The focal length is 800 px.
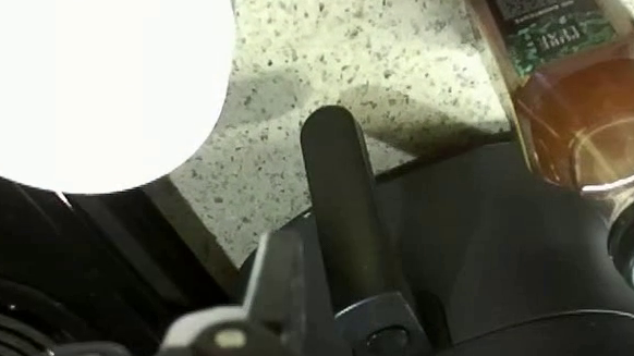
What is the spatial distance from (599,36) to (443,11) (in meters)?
0.125

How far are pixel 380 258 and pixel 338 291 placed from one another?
0.024 metres

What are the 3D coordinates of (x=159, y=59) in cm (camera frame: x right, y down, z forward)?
(-4.1, -3.1, 21.4)

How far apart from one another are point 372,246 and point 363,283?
2.0cm

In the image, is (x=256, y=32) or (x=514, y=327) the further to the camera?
(x=256, y=32)

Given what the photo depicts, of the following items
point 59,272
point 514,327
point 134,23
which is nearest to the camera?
point 134,23

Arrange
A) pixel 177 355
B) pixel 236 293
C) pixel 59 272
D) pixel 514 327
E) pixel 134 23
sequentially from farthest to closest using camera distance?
1. pixel 236 293
2. pixel 59 272
3. pixel 514 327
4. pixel 134 23
5. pixel 177 355

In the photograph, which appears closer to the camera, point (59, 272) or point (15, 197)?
point (15, 197)

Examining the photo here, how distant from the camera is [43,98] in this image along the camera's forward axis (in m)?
0.217

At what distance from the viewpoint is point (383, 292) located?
0.350 metres

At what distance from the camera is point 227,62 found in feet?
0.757

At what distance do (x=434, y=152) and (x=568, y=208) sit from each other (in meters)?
0.103

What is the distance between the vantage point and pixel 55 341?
0.489 meters

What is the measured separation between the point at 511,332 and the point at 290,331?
0.257m

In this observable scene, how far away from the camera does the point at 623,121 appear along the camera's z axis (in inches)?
11.91

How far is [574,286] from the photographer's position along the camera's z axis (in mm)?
378

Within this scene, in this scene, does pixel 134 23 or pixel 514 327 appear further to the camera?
pixel 514 327

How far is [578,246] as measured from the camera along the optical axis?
39.8 cm

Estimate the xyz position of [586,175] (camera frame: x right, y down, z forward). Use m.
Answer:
(0.106, -0.001, 0.307)

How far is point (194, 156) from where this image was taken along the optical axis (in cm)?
48.6

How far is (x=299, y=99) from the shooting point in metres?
0.466

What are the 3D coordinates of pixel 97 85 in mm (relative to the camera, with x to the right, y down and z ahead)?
(-58, -24, 216)

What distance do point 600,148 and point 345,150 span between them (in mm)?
144
